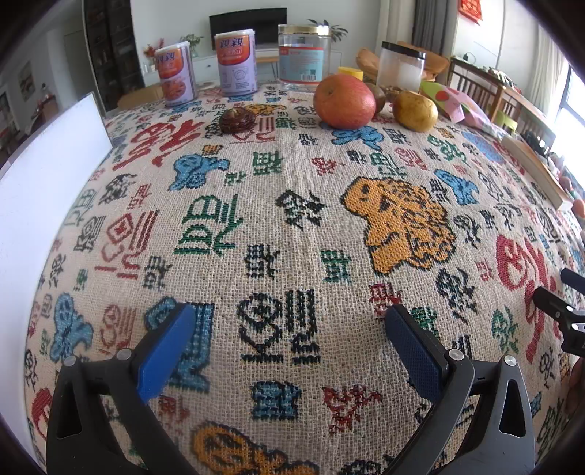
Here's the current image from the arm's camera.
Of the spot at pixel (106, 242) and the spot at pixel (314, 334), the one in front from the camera's view is the spot at pixel (314, 334).
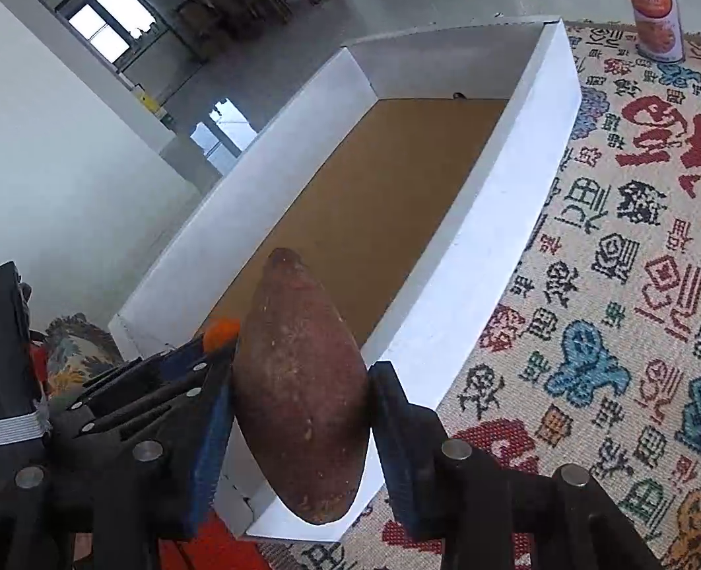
Of the spot at pixel (332, 454) and the spot at pixel (301, 215), the one in front from the camera's view is the spot at pixel (332, 454).
